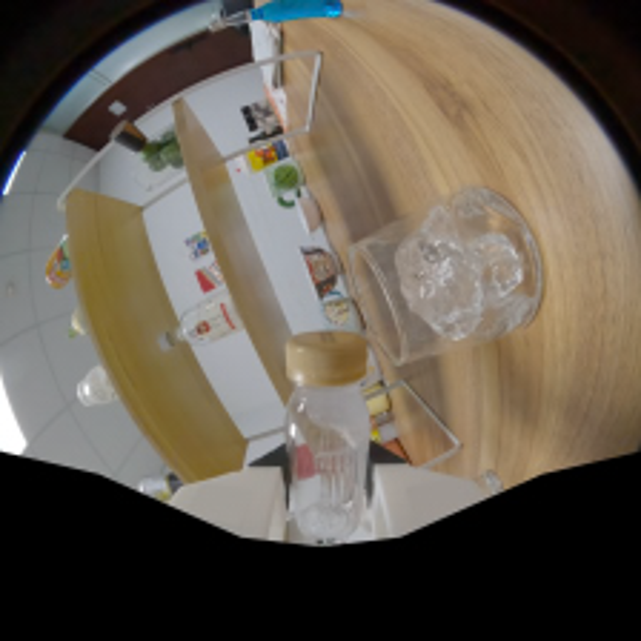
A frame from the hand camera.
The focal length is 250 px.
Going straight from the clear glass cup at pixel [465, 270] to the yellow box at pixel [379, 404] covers 63.3 centimeters.
